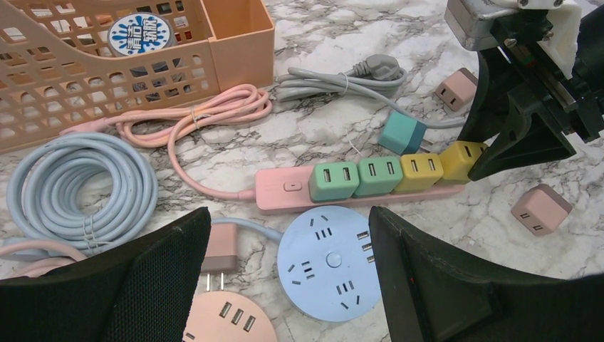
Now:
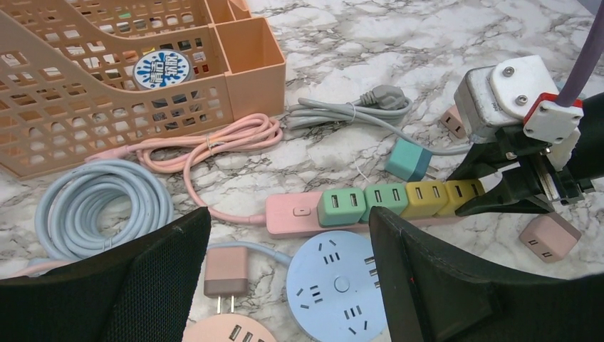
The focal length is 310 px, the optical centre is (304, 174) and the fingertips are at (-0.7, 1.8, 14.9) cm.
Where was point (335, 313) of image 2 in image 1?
[327, 289]
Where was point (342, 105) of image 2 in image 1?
[334, 76]
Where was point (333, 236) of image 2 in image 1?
[325, 211]
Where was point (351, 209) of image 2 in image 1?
[344, 184]
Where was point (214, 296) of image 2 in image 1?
[203, 274]
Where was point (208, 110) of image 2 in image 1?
[192, 80]
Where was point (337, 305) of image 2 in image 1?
[330, 280]
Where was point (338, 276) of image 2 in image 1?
[330, 251]
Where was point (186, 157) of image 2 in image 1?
[170, 130]
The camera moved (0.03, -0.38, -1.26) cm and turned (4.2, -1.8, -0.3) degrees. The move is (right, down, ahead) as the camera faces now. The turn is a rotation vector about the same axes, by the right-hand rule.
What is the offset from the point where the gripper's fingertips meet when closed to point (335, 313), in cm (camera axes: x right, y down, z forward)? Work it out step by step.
Match in image 1: (327, 289)
Lens distortion: small
With the camera's turn undone = (327, 289) rotated by (-4.2, 1.8, 0.3) degrees = (337, 316)
Disparity in y = 316 - 313 = 3 px, too small to triangulate
Depth ≈ 28.5 cm
Right of the camera = (x - centre x) · depth / focal length = (335 - 304) · 28.5 / 310 = 2.9 cm
Down from the camera = (y - centre y) · depth / focal length = (313 - 174) · 28.5 / 310 = 12.8 cm
Offset = (right, down, depth) - fingertips = (2.9, 12.8, 28.5) - (-0.7, 1.8, 14.9) = (3.6, 11.0, 13.6) cm
Between the fingers? no
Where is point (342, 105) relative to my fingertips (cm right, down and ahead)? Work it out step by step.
Match in image 1: (334, 76)
Lens distortion: small
With the camera's turn undone = (334, 76) rotated by (-4.2, 1.8, 0.3) degrees = (344, 100)
Disparity in y = 100 - 105 = -5 px, too small to triangulate
Depth ≈ 39.1 cm
Right of the camera = (x - centre x) · depth / focal length = (342 - 304) · 39.1 / 310 = 4.8 cm
Down from the camera = (y - centre y) · depth / focal length = (105 - 174) · 39.1 / 310 = -8.7 cm
Offset = (right, down, depth) - fingertips = (4.8, -8.7, 39.1) - (-0.7, 1.8, 14.9) = (5.5, -10.5, 24.2) cm
Between the fingers? no
